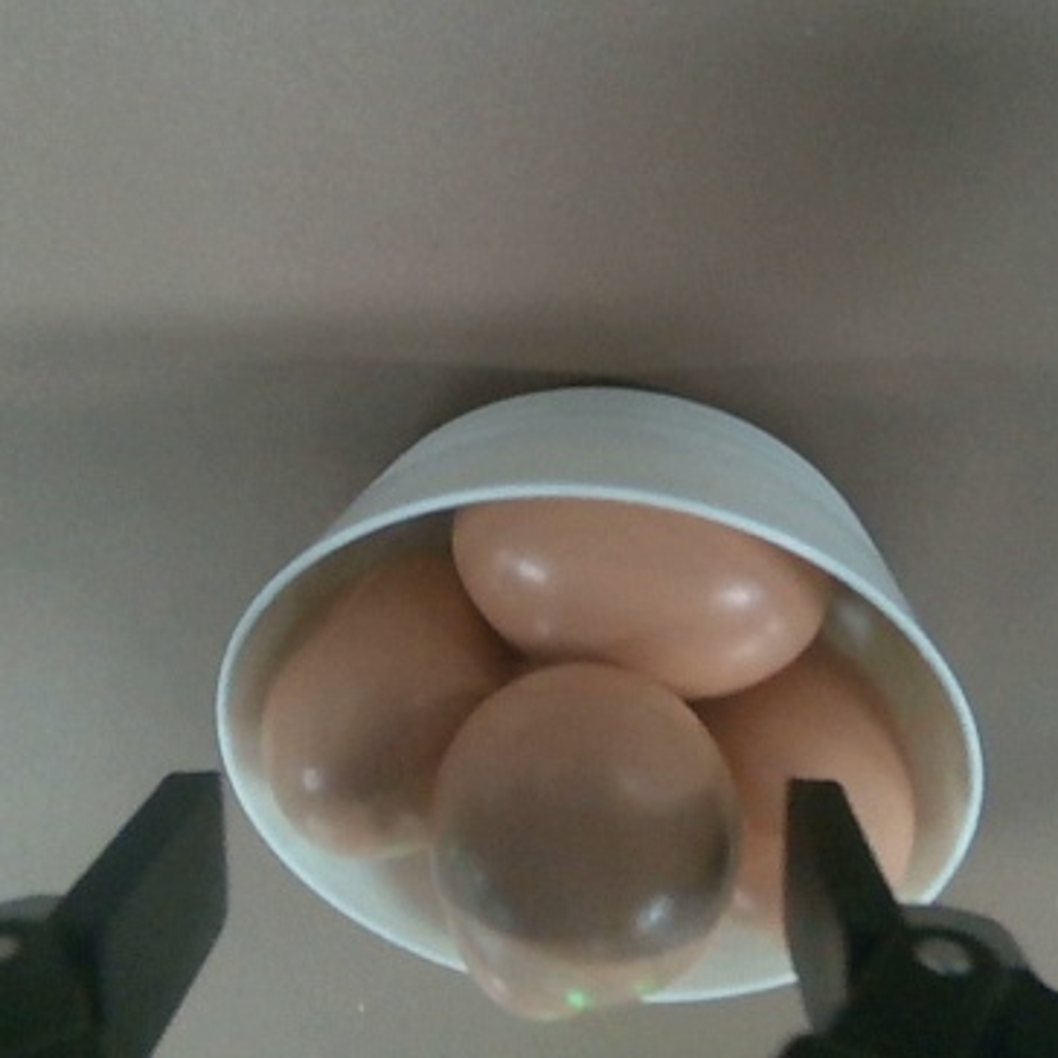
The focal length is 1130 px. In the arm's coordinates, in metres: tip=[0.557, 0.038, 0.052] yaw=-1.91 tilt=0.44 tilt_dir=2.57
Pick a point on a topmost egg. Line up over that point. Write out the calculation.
Topmost egg: pixel (582, 826)
Where the gripper would land: (514, 820)
Offset right in the image ≈ 0.012 m
Offset up in the image ≈ 0.019 m
Image right, in the arm's axes = (cos(yaw), sin(yaw)) = (cos(-1.91), sin(-1.91)) = (-0.333, -0.943)
Image up, in the arm's axes = (-sin(yaw), cos(yaw)) = (0.943, -0.333)
Move = offset right * image right + offset up * image up = 0.012 * (-0.333, -0.943) + 0.019 * (0.943, -0.333) = (0.014, -0.018) m
Target = tip + move = (0.557, 0.038) + (0.014, -0.018) = (0.571, 0.020) m
Distance to move = sqrt(0.014^2 + (-0.018)^2) = 0.023 m
Lined up before moving (within 0.02 m)? 0.023 >= 0.02, so no
